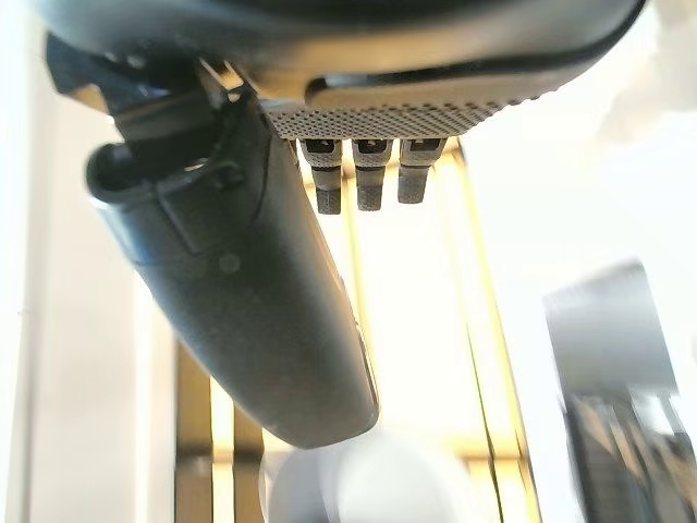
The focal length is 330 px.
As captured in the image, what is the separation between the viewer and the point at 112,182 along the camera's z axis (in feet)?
0.17

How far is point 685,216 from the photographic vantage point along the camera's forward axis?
14.0 centimetres

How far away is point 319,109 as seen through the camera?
0.212 ft

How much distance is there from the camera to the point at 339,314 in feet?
0.26

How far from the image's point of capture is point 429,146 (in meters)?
0.13

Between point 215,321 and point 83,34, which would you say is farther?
point 215,321

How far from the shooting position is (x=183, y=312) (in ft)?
0.20

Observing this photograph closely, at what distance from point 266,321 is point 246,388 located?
0.070 ft

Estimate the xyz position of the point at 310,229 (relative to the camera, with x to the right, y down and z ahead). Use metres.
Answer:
(-0.008, -0.009, 0.068)

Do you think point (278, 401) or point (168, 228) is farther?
point (278, 401)

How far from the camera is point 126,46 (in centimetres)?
4.5

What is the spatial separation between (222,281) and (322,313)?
2.4cm

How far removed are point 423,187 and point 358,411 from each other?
104 mm

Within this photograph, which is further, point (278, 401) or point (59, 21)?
point (278, 401)

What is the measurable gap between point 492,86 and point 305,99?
33 millimetres

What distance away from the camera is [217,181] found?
0.162 feet

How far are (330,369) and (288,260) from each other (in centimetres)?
3.3

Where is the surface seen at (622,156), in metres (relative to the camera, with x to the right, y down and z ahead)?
(0.135, -0.057, 0.161)

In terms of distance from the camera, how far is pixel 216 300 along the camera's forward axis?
0.06 m

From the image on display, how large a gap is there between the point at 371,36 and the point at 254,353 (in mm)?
59

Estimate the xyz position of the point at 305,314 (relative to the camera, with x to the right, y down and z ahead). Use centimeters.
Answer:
(-0.9, 0.9, 6.9)
